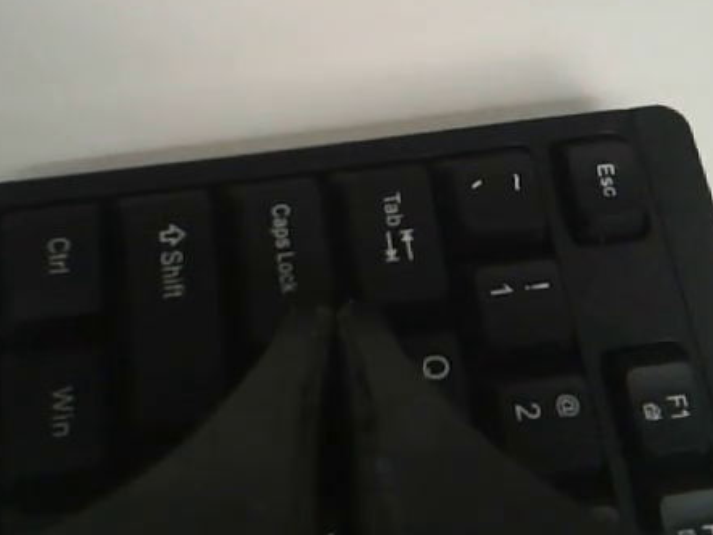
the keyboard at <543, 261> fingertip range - 1.7 inches
